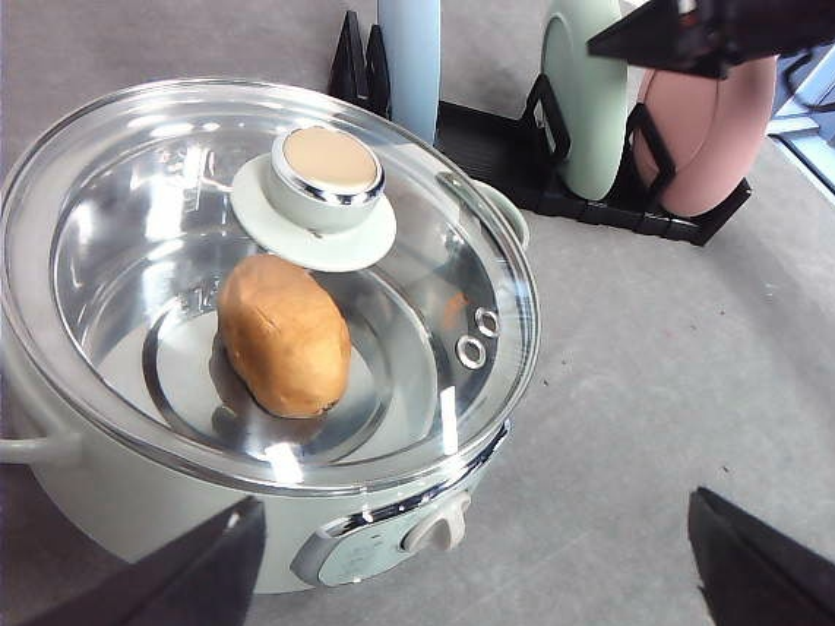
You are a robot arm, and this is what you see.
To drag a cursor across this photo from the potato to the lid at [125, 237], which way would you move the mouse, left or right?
left

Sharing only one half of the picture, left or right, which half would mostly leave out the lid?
right

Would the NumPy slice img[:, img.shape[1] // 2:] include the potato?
no

